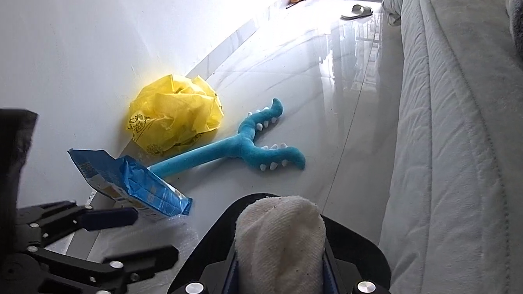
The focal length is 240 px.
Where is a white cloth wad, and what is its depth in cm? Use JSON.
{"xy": [281, 261], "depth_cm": 9.3}
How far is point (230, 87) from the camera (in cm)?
95.2
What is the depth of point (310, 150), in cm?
68.8
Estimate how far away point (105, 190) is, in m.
0.51
